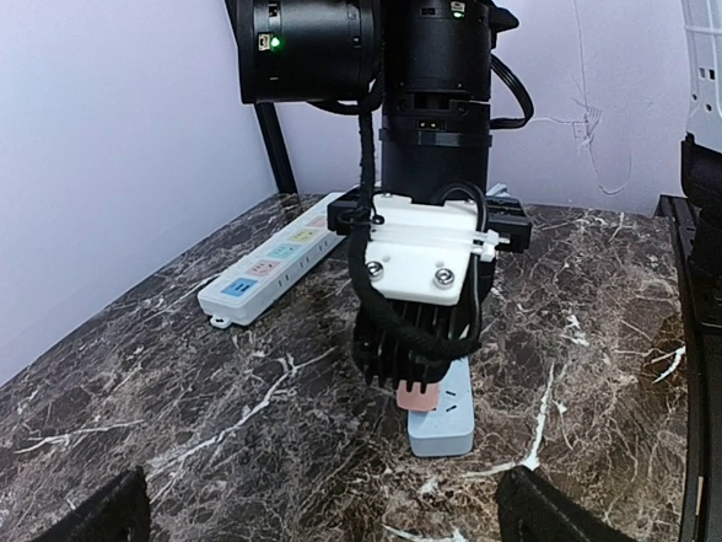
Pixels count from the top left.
Sweeping the light-blue power strip seen at x=442, y=428 away from the white power strip seen at x=278, y=259 means moving it which way in the image, left or right?
right
Slicing the image top to bottom at a point between the light-blue power strip seen at x=442, y=428 and the white power strip seen at x=278, y=259, would the white power strip seen at x=278, y=259 be in the right or left half?
left
For which would a laser rangefinder at the camera measure a shorter light flight time: the light-blue power strip seen at x=442, y=428 or the white power strip seen at x=278, y=259?
the light-blue power strip
If the camera were focused on the white power strip seen at x=278, y=259, would switching to the light-blue power strip seen at x=442, y=428 mean focusing farther away?
no
